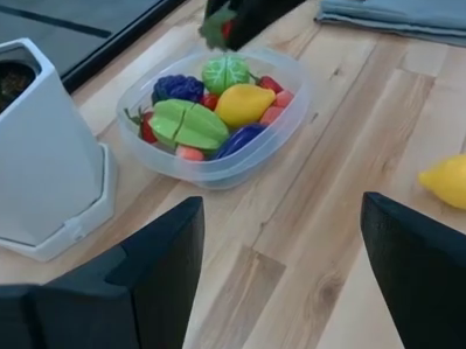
**Question:** If the goal is to move the gripper away from the white pot at (20, 181), is the correct sideways direction left or right?
A: right
B: left
**Answer:** A

**Question:** If we drive the gripper forward 30 cm, do the fingertips go past the point where they'd be even with the white pot at (20, 181)?
A: Yes
B: No
**Answer:** A

